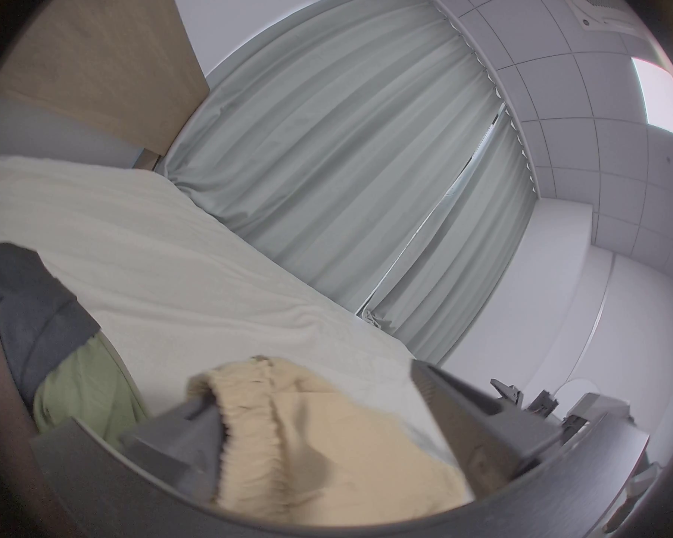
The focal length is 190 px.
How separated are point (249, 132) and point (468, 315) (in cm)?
231.2

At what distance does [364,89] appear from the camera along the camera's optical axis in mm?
839

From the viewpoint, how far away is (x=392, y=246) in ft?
3.955

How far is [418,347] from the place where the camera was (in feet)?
5.241

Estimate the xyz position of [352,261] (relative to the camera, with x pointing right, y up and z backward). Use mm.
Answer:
(99, 47, -1171)

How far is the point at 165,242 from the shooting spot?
13.18 inches

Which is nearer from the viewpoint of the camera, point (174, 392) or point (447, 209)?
point (174, 392)

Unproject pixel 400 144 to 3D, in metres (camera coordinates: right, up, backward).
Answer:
(0.384, 0.743, -1.005)

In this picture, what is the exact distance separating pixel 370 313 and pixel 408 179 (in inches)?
37.16

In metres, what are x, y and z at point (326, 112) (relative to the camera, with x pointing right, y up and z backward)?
(-0.050, 0.816, -0.834)

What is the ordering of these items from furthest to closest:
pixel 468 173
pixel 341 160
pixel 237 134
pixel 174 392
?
pixel 468 173 → pixel 341 160 → pixel 237 134 → pixel 174 392

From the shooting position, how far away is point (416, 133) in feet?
3.287

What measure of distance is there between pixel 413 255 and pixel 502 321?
1.379m

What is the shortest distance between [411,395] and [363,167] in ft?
3.617

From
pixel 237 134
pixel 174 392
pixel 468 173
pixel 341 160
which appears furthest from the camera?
pixel 468 173

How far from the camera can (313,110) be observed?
80.9 centimetres

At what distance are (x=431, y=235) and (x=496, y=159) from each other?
1.055 meters

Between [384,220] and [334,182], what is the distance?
0.380m

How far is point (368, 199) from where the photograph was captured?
1.059 metres

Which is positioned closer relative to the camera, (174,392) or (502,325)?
(174,392)

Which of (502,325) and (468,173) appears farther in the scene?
(502,325)

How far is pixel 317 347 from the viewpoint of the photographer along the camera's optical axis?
47.2 centimetres

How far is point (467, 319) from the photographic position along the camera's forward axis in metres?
1.735
